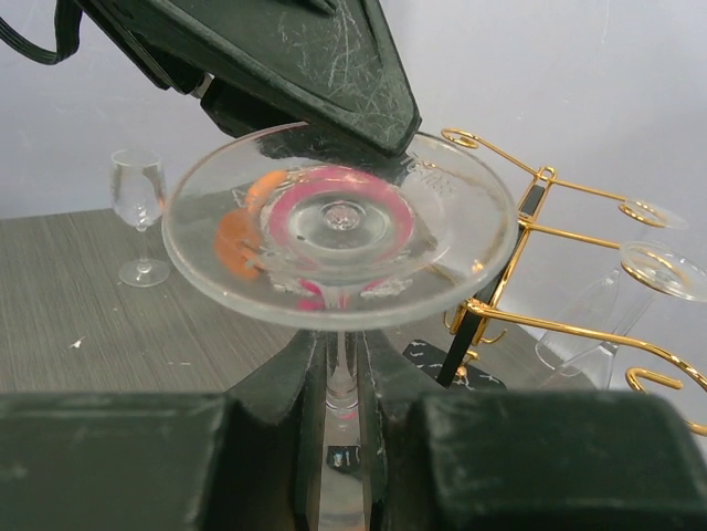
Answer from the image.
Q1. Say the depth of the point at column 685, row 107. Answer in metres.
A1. The distance between the lens and the point at column 685, row 107 is 0.508 m.

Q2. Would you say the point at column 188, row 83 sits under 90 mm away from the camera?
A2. No.

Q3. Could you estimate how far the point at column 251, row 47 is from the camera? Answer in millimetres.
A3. The point at column 251, row 47 lies at roughly 95 mm from the camera.

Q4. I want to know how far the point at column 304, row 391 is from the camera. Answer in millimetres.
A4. From the lens, the point at column 304, row 391 is about 81 mm away.

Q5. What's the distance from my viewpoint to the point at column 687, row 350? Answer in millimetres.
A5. Measured from the camera, the point at column 687, row 350 is 553 mm away.

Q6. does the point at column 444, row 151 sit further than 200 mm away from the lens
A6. No.

